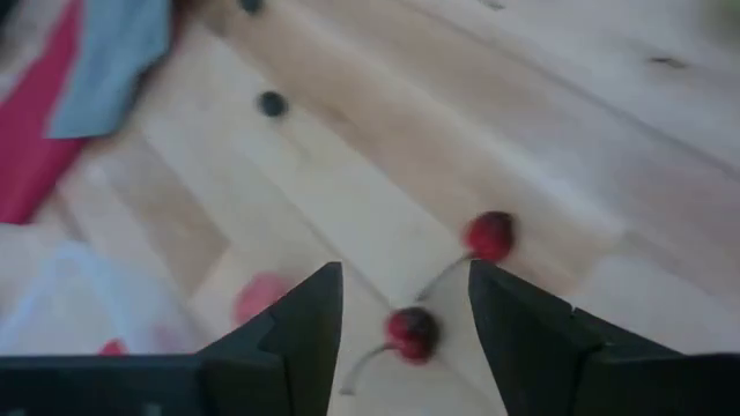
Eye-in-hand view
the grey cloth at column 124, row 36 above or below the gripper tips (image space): above
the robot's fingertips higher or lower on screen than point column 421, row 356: higher
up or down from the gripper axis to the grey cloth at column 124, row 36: up
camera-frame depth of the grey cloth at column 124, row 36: 271 mm
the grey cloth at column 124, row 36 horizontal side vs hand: left
